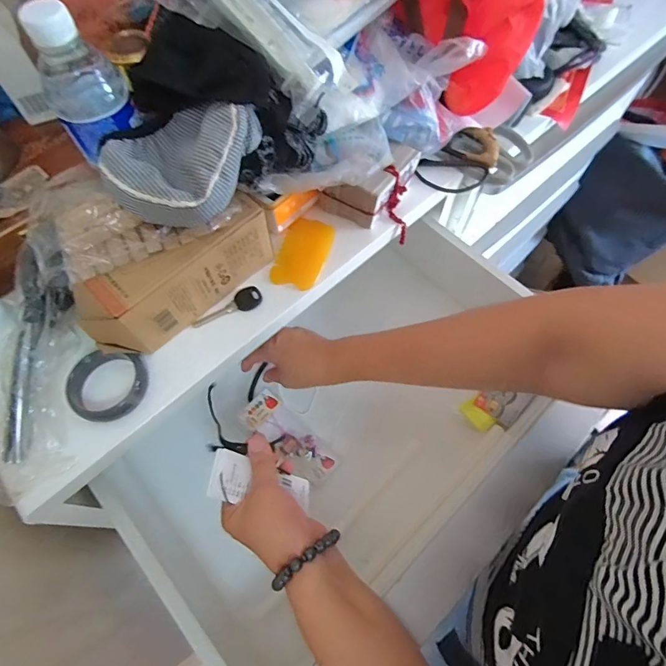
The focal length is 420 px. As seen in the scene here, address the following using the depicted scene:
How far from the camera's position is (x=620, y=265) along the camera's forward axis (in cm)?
114.1

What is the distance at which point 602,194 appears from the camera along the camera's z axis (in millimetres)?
1060

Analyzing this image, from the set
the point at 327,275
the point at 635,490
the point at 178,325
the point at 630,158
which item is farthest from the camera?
the point at 630,158

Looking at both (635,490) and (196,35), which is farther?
(196,35)

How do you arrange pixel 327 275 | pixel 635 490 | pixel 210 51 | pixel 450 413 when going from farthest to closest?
pixel 450 413, pixel 327 275, pixel 210 51, pixel 635 490

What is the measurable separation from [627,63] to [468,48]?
0.494m

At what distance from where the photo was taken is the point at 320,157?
0.421m

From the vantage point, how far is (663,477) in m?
0.227

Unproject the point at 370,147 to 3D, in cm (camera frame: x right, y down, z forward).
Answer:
(3.8, -18.8, 42.2)

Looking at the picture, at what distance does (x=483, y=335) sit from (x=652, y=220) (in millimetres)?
1011

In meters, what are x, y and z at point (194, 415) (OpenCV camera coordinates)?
(-0.177, 0.105, 0.532)

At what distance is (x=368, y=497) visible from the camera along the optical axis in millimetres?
512

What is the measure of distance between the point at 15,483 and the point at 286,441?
27.3 centimetres

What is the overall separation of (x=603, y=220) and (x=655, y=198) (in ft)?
0.374

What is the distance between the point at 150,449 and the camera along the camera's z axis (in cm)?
50.8

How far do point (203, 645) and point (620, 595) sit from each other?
13.16 inches

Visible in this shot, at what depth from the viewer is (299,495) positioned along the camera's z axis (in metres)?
0.407

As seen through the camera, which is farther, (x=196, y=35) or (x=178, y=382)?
(x=178, y=382)

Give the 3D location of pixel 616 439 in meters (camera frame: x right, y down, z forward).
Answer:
(0.192, 0.072, 0.282)

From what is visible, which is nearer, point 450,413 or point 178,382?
point 178,382

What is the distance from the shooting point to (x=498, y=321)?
36.2 cm

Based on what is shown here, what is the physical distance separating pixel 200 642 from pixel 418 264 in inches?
21.32

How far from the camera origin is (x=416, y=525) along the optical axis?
49.8 centimetres
